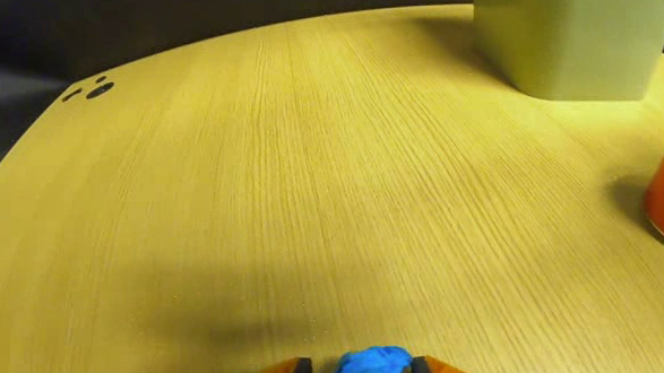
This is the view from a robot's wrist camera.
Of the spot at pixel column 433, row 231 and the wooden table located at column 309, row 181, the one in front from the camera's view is the spot at pixel column 433, row 231.
